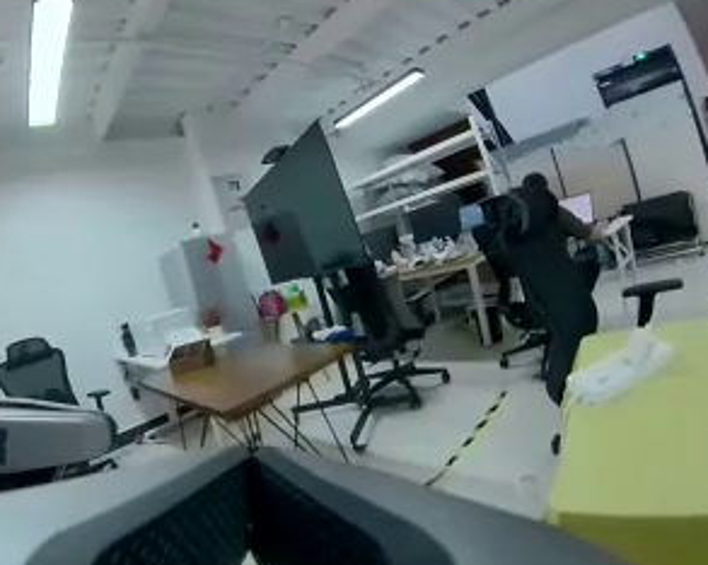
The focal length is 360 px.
What's the camera depth reading for the spot at pixel <329, 170>? Use feet. Leave out the unit.
Answer:
5.2
What's the camera depth reading for the spot at pixel <27, 126>? Use feet. Leave out the unit.
Answer:
6.8
What's the camera depth reading for the spot at pixel <59, 18>? Use feet. Leave out the unit.
Answer:
3.4
What's the camera depth reading for the spot at pixel <414, 409>? Use feet. Leave out the unit.
Answer:
7.4
What's the camera depth reading for the spot at pixel <143, 271>? Use feet. Leave out the unit.
Answer:
8.9
